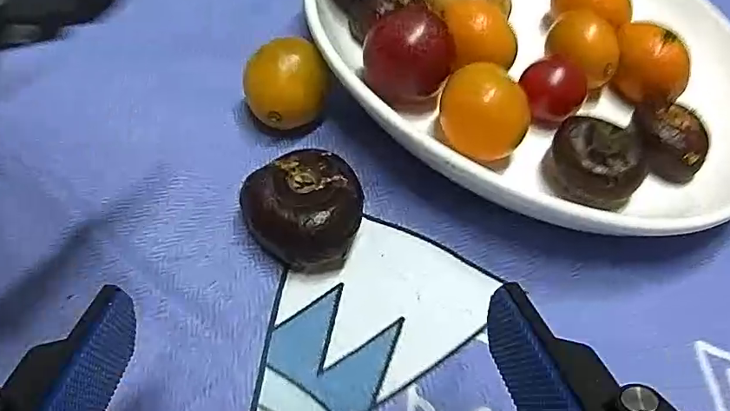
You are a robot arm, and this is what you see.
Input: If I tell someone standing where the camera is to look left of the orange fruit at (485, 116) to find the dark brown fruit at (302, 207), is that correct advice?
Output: yes
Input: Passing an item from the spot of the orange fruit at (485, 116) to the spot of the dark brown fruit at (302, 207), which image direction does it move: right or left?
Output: left
